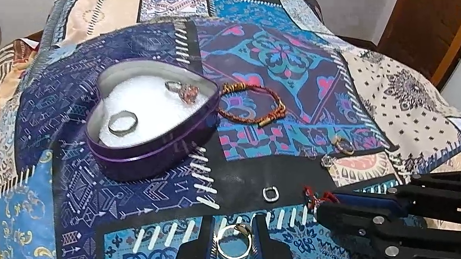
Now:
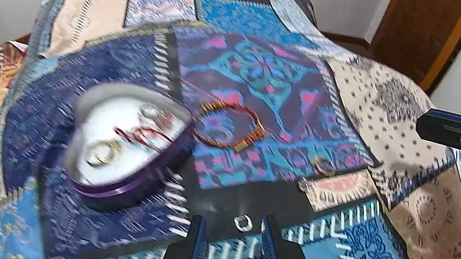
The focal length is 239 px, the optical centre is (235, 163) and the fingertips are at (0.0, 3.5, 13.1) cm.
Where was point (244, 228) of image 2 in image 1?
[272, 199]
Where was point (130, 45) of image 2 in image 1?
[151, 31]
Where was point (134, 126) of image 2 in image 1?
[159, 98]
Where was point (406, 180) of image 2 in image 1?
[422, 162]
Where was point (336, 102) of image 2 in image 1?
[350, 89]
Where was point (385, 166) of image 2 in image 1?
[401, 149]
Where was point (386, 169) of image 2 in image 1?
[402, 152]
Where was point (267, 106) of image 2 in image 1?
[286, 89]
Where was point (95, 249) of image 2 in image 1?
[114, 220]
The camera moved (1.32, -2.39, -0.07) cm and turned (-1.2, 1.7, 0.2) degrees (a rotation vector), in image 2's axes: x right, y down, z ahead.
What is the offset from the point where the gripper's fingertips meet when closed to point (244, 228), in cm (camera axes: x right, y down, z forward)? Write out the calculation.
In image 1: (272, 199)
Lens distortion: small
With the camera's turn undone = (272, 199) rotated by (1.2, -1.7, -0.2) degrees = (265, 194)
Disparity in y = 194 - 228 = -34 px
Pixels from centre = 194 - 163 = 31 px
Depth = (focal length * move down - pixels from centre * move ahead) / disparity = (239 * (-2.39) - 31 * (-0.07)) / (-34) = (-571.21 - (-2.17)) / (-34) = -569.04 / (-34) = 16.7 cm
Right of the camera: about 0.7 cm
Down from the camera: about 4.7 cm
From the fingertips = (right, down, depth) - fingertips = (0.7, 4.7, 16.7) - (0.0, 3.5, 13.1) = (0.7, 1.2, 3.6) cm
Between the fingers? no
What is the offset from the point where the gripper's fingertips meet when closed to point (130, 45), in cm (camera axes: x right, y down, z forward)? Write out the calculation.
In image 1: (151, 31)
Lens distortion: too large to triangulate
Estimated depth: about 22.6 cm
Right of the camera: about -11.8 cm
Down from the camera: about -13.2 cm
From the fingertips = (right, down, depth) - fingertips = (-11.8, -13.2, 22.6) - (0.0, 3.5, 13.1) = (-11.8, -16.7, 9.5) cm
Between the fingers? no
